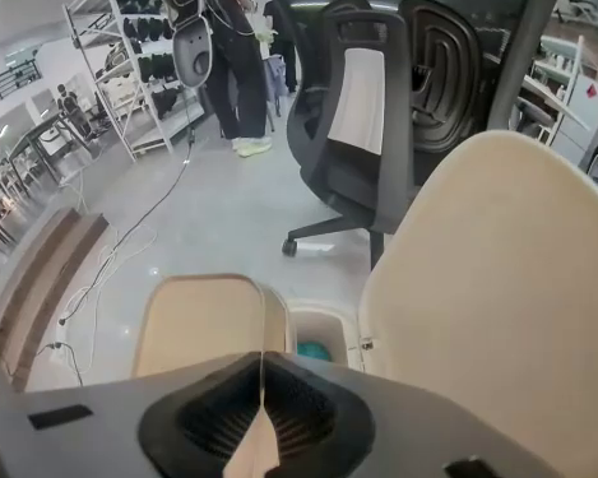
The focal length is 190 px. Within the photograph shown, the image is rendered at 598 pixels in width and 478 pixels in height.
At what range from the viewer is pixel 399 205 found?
1.102ft

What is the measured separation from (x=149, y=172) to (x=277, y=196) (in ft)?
4.40

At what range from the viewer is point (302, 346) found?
433 millimetres

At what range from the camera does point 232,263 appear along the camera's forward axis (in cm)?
75.4

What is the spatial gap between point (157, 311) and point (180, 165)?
1.73 metres

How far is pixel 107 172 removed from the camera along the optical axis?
1.40 metres

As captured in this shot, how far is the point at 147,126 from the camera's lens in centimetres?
184.6

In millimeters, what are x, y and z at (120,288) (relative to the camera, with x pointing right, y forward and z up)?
(-839, 658, -220)

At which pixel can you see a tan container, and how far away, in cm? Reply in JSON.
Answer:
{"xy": [194, 329], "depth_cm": 11.6}

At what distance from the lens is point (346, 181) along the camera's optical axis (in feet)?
1.30

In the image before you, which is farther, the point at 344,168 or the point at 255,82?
the point at 255,82

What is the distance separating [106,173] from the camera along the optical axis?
1389 millimetres

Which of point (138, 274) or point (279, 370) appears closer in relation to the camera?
point (279, 370)

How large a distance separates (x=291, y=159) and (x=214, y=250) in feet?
2.78

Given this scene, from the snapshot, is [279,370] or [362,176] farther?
[362,176]

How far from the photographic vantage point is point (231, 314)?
0.402ft

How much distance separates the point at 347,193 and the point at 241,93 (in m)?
1.26

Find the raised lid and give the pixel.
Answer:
(520, 298)

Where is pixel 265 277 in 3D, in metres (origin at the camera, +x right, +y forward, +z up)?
(-0.124, 0.709, -0.144)
